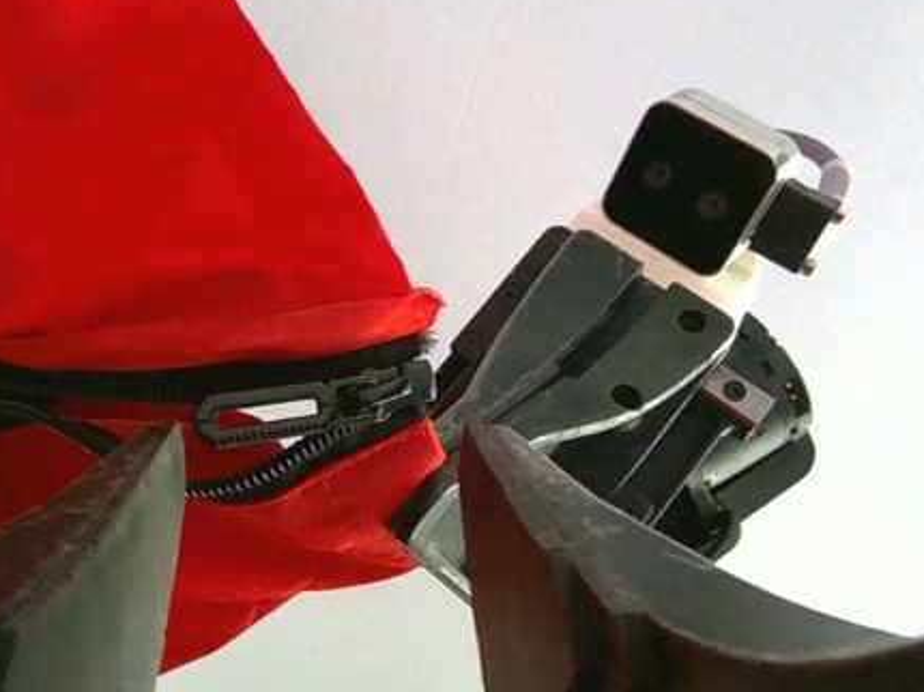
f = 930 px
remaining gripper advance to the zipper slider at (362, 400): 13 mm
